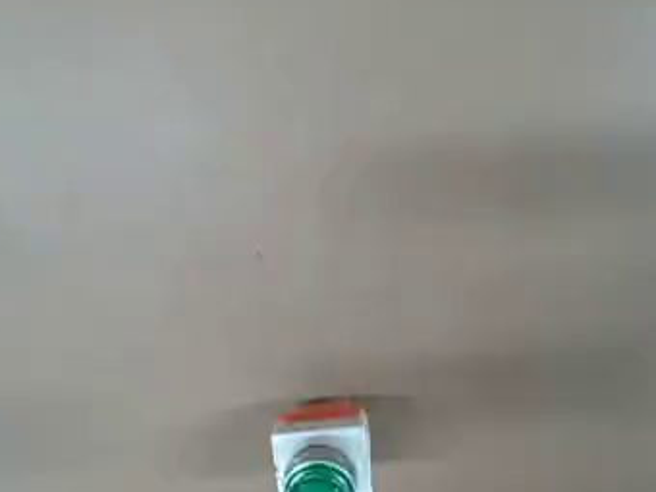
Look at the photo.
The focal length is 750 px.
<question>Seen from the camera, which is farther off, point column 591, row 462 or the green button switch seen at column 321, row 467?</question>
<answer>point column 591, row 462</answer>
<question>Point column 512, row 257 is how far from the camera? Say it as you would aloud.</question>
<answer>twelve inches</answer>
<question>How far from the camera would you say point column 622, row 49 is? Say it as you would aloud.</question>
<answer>twelve inches</answer>
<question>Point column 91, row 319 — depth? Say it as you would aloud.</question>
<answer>thirteen inches</answer>
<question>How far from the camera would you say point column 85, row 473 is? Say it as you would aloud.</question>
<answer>thirteen inches</answer>
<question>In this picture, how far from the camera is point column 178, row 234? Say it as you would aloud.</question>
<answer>thirteen inches</answer>
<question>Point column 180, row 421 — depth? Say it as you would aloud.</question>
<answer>thirteen inches</answer>
